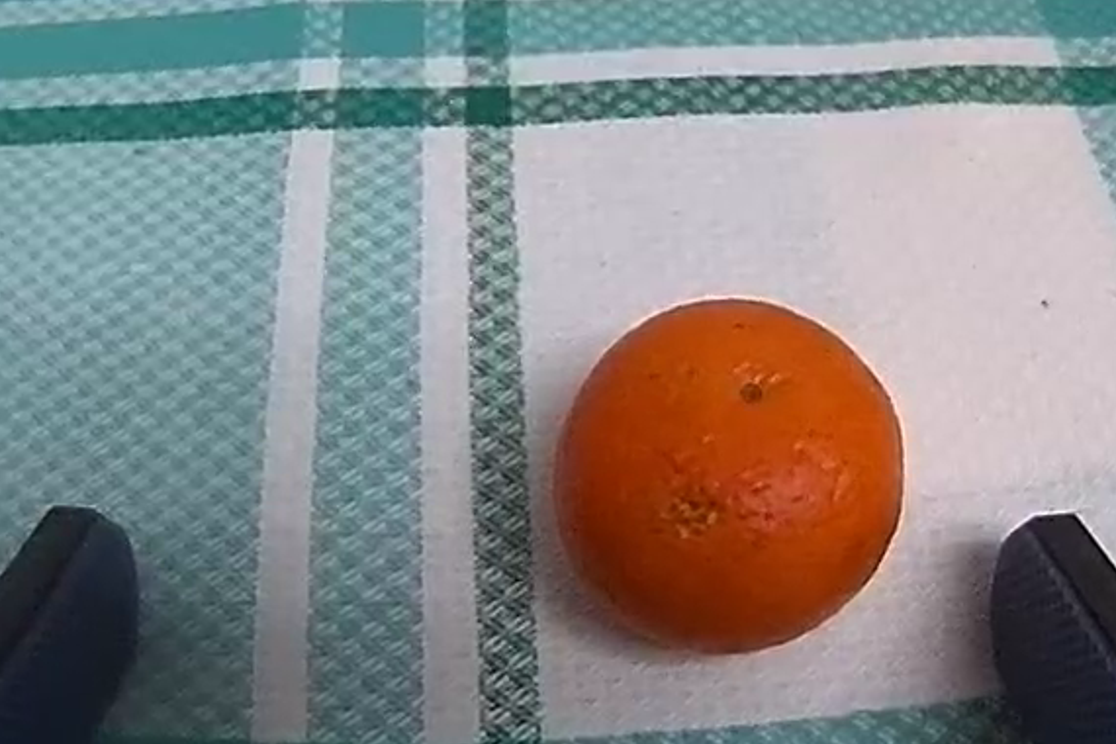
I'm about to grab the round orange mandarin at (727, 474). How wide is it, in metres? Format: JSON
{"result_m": 0.032}
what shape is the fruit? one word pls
Round
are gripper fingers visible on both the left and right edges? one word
Yes
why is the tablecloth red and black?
It isn't, the tablecloth is green and white.
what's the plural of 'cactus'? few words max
Cacti or cactuses
